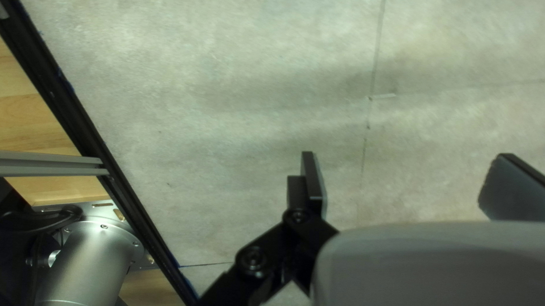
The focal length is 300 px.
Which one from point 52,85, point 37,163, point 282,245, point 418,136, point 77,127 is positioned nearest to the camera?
point 282,245

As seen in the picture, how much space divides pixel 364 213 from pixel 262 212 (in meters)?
0.15

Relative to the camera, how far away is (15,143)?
1.198 feet

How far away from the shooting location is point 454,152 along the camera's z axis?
14.85 inches

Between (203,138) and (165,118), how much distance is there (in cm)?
4.8

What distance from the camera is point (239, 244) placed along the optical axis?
19.79 inches

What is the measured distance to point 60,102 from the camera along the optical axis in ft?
1.00

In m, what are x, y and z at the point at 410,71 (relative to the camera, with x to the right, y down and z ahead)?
(0.138, -0.082, 0.305)

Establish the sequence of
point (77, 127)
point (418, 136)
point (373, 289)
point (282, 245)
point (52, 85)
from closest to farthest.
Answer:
point (373, 289) < point (282, 245) < point (52, 85) < point (77, 127) < point (418, 136)

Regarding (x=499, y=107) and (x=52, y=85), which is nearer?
(x=52, y=85)

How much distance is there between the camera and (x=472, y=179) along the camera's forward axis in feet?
1.34

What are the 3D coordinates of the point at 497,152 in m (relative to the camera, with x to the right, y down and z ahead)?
(0.280, 0.000, 0.378)

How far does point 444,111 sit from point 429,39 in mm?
91

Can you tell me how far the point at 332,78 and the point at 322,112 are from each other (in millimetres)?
42

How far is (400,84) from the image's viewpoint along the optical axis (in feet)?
1.03

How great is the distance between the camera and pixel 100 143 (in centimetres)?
35.3

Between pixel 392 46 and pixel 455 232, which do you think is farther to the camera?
pixel 392 46

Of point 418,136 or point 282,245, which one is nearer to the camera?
point 282,245

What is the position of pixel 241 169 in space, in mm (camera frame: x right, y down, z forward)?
(-40, 21, 392)

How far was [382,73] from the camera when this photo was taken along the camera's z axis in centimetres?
30.7

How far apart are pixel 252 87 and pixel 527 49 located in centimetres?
26.8

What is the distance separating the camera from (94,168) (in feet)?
1.13

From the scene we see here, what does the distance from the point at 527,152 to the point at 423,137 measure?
0.14 meters
